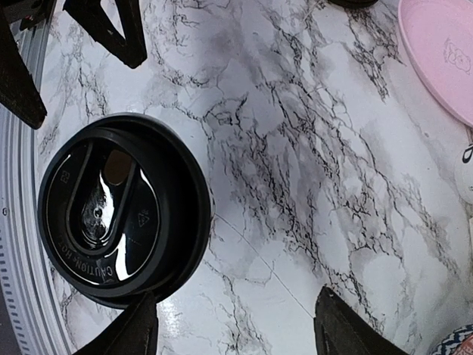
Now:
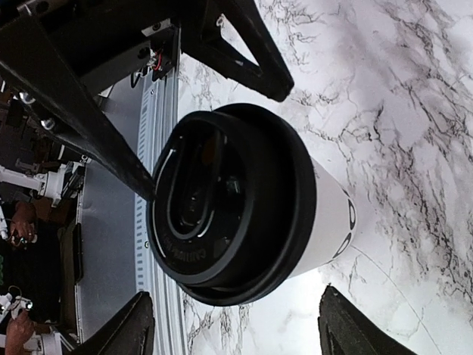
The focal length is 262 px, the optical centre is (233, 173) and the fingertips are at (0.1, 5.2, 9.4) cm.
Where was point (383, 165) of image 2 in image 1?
[239, 146]
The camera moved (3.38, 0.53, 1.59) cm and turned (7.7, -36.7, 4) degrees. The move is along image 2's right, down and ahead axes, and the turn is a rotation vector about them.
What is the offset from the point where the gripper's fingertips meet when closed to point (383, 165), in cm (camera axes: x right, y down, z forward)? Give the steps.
Same point in image 1: (239, 146)
Lens distortion: too large to triangulate
Depth by eye ≈ 16.3 cm
Right of the camera ≈ 10.5 cm
Down from the camera ≈ -0.6 cm
From the fingertips = (right, down, depth) - fingertips = (10.5, -0.6, 16.3) - (0.1, 5.2, 9.4) = (10.4, -5.8, 6.9) cm
If I closed now, would that point be between the fingertips? no
